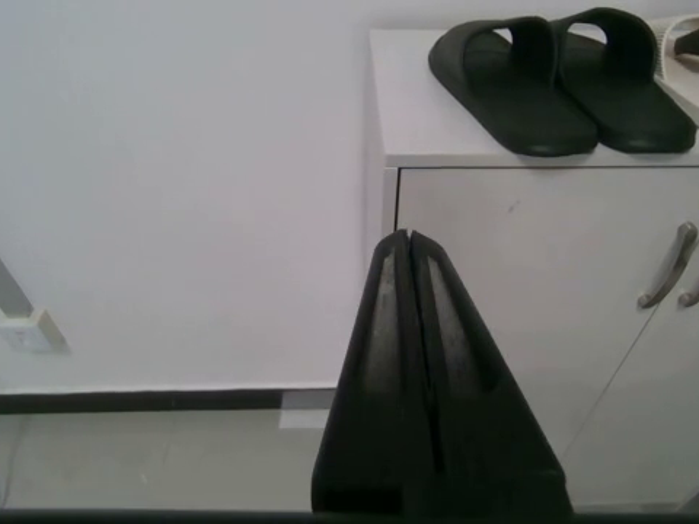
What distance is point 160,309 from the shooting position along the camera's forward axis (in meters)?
0.70

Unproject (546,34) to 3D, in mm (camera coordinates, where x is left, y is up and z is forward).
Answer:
(-135, 156, 319)

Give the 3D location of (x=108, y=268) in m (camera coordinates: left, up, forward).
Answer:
(0.323, -0.009, 0.648)

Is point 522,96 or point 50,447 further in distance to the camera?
point 50,447

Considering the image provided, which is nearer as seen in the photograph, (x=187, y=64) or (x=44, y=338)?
(x=187, y=64)

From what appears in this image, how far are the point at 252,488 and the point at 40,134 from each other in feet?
1.95

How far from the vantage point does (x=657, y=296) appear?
0.34 meters

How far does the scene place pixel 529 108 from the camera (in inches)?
11.24

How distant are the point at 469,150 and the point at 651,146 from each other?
10.7 cm

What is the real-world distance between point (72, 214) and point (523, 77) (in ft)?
1.75

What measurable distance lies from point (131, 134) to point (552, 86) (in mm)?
428

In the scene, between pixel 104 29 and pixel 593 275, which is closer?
pixel 593 275

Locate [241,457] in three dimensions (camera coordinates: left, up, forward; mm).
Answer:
(184, -332, 806)

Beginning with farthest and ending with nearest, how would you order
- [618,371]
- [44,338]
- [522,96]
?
1. [44,338]
2. [618,371]
3. [522,96]

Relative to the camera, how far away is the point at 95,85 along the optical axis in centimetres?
49.1

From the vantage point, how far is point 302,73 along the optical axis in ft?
1.61

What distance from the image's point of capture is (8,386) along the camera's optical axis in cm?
81.2

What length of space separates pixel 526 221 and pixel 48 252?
600 millimetres

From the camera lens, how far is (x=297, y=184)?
22.28 inches

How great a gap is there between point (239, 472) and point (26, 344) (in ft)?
1.25

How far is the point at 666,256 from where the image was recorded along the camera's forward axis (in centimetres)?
32.9

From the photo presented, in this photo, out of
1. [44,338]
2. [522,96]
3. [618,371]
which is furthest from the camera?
[44,338]

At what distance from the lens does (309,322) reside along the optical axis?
2.376 feet
